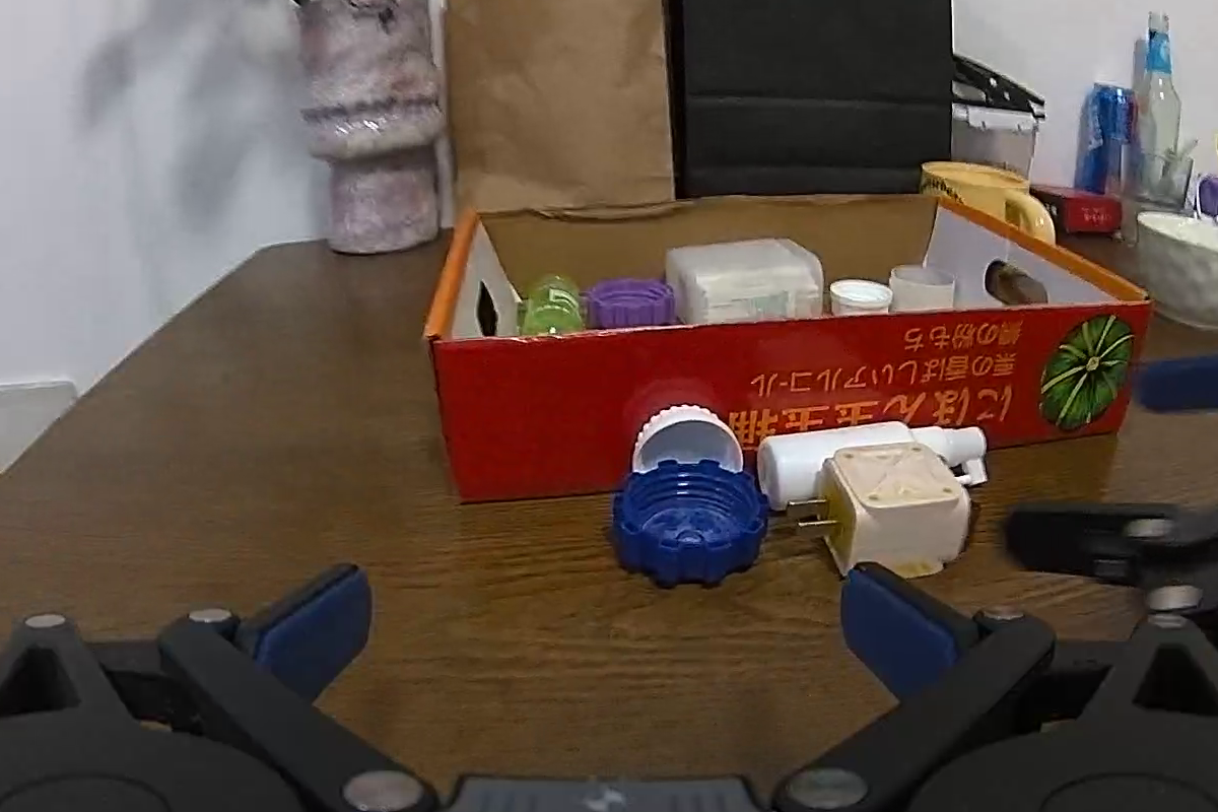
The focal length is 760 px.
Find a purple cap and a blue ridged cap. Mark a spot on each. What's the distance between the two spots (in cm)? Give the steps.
Purple cap: at (620, 305), depth ~ 44.1 cm
Blue ridged cap: at (682, 520), depth ~ 24.7 cm
Gap in the image plane ~ 9.3 cm
Depth gap = 44.1 - 24.7 = 19.4 cm
Total distance = sqrt(gap in the image plane**2 + depth gap**2) = sqrt(9.3**2 + 19.4**2) = 21.5 cm
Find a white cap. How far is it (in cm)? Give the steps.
Location: (688, 432)
Opposite edges: (636, 438), (736, 437)
Size in the image = sqrt((736 - 636)**2 + (438 - 437)**2) = 100 px
Physical size ~ 3.7 cm
Depth = focal length * physical size / size in the image = 760 * 3.7 / 100 = 28.1 cm
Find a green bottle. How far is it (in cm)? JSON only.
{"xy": [552, 309], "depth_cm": 40.6}
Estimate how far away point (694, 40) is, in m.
0.60
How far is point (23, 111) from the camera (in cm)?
67.1
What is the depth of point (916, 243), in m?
0.50
